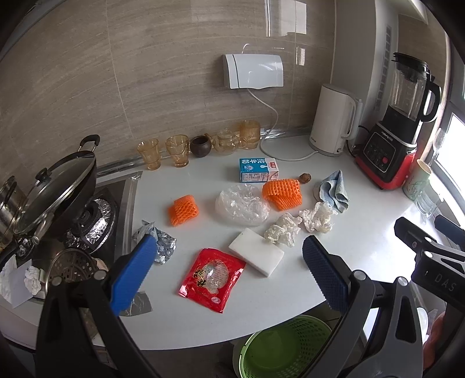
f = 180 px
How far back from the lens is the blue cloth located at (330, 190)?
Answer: ~43.3 centimetres.
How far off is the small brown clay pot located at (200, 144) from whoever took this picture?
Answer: ~56.1 centimetres.
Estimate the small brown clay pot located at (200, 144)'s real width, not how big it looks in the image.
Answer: ~7.1 centimetres.
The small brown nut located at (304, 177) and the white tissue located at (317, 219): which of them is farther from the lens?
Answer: The small brown nut.
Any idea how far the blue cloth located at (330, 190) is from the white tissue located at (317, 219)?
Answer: ~10.7 centimetres.
